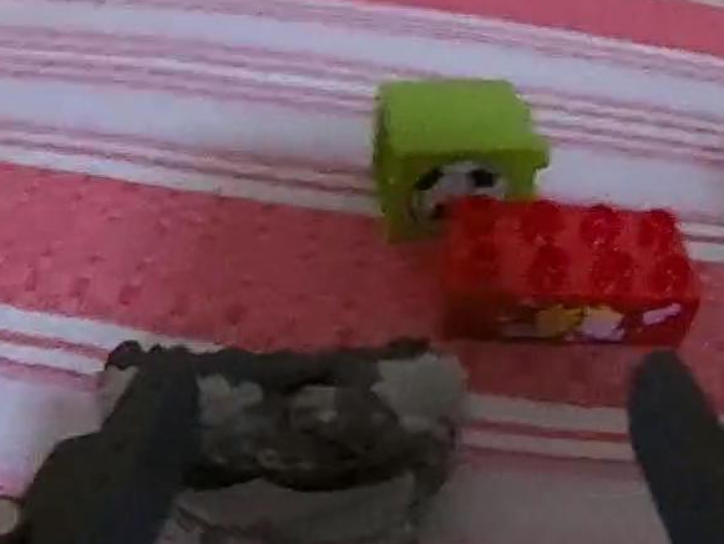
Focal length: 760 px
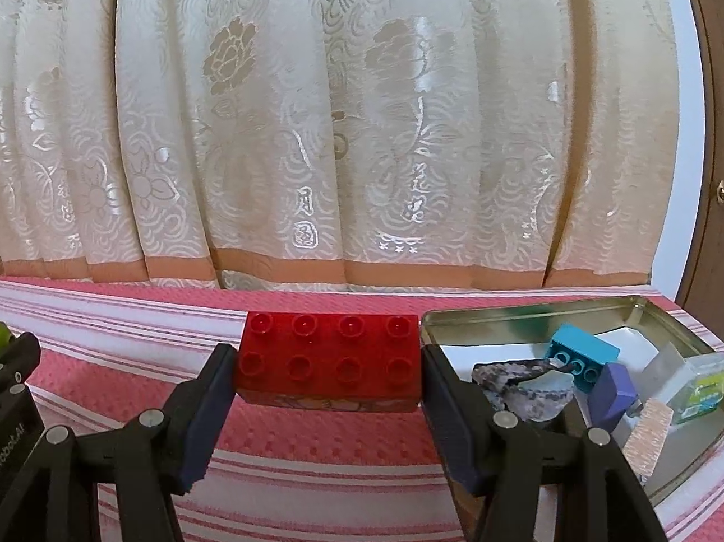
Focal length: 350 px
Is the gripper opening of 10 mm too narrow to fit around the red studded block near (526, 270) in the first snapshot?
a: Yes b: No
a: Yes
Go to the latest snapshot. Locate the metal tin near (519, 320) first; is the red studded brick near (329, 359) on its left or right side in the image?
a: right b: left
b: left
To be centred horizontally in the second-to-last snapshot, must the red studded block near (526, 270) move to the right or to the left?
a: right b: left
b: left
